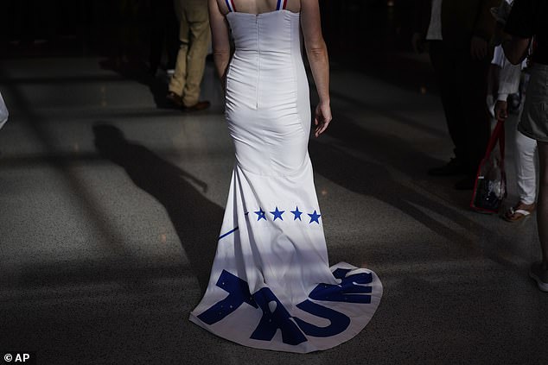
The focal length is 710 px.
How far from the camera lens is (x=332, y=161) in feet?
15.8

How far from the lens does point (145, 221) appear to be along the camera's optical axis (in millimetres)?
3846

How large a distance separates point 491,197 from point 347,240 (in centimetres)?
83

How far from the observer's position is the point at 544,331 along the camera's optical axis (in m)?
2.69

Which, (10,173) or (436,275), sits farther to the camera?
(10,173)

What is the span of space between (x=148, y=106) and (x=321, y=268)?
391cm

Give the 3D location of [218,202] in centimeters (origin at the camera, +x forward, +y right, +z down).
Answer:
(410, -32, 11)

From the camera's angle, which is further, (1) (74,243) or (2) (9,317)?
(1) (74,243)

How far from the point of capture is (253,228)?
2857mm

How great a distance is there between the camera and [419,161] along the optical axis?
4.76 metres

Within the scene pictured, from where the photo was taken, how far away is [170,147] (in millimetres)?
5152

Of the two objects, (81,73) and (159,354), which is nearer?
(159,354)

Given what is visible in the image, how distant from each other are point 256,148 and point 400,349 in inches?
36.9

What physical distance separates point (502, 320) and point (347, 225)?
114cm

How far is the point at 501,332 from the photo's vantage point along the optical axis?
269cm

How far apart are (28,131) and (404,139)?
293 cm

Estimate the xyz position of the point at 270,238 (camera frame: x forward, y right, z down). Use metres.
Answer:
(2.88, -0.02, 0.23)

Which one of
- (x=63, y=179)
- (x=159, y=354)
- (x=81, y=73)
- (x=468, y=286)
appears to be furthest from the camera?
(x=81, y=73)

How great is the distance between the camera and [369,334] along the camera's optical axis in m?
2.68

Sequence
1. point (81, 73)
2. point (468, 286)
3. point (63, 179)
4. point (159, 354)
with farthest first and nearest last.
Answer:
1. point (81, 73)
2. point (63, 179)
3. point (468, 286)
4. point (159, 354)

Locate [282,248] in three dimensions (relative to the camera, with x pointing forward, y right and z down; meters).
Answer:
(2.87, 0.03, 0.26)

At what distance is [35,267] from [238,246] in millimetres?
1012

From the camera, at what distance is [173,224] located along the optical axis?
379cm
